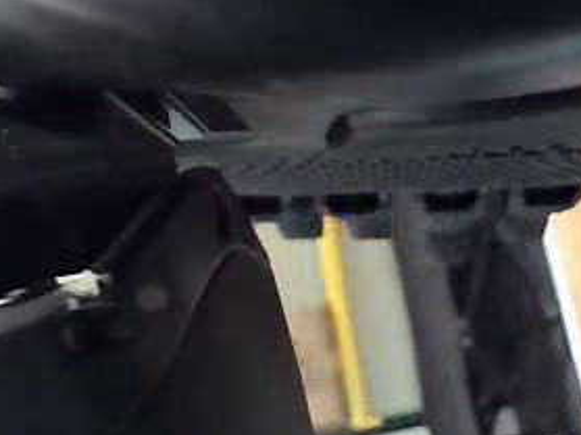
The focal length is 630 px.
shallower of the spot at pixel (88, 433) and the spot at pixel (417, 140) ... The spot at pixel (88, 433).
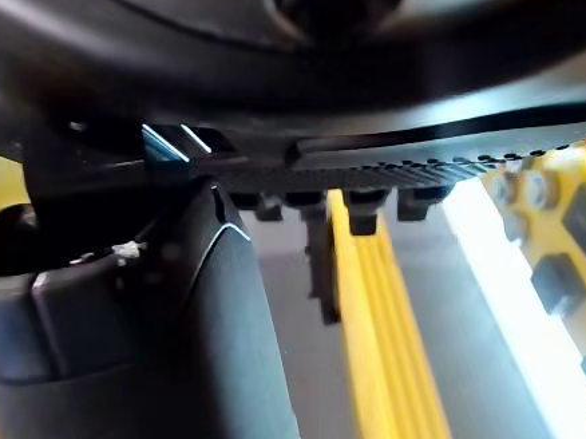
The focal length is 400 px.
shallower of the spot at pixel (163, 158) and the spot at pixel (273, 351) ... The spot at pixel (163, 158).
